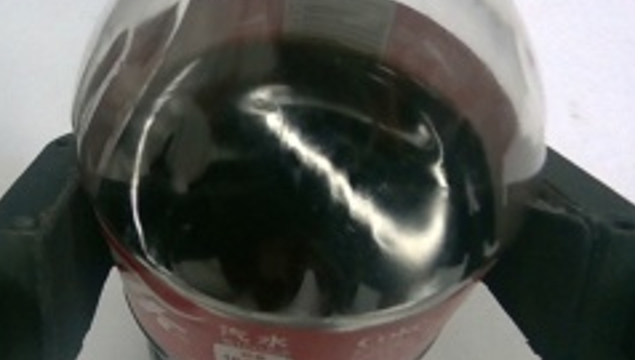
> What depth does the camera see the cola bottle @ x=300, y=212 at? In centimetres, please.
I'd estimate 6.9 centimetres.
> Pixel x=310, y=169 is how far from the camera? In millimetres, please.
I'd say 69 millimetres.
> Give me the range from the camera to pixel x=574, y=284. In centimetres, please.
Somewhere near 8.3 centimetres.
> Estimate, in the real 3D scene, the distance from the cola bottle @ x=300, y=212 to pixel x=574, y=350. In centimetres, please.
roughly 4.4 centimetres
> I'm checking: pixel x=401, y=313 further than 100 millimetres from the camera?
No
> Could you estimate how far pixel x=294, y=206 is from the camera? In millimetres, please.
69 millimetres, roughly.
